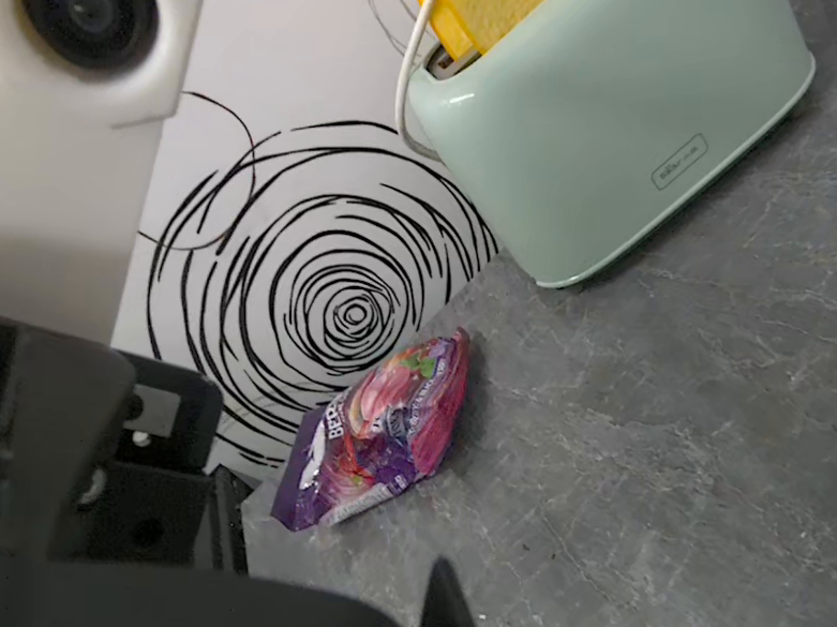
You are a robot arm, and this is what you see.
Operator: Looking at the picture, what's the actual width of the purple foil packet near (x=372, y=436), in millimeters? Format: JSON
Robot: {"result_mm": 77}
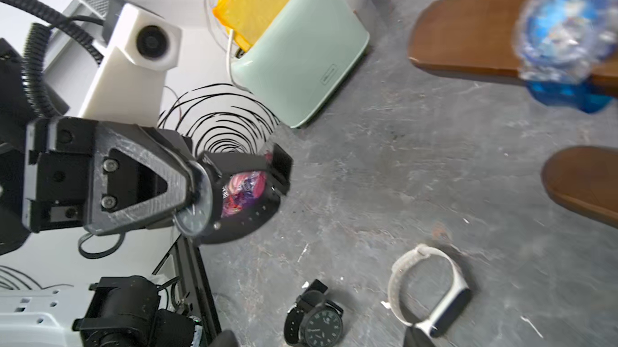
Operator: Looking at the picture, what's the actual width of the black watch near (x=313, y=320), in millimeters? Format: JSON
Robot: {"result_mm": 59}
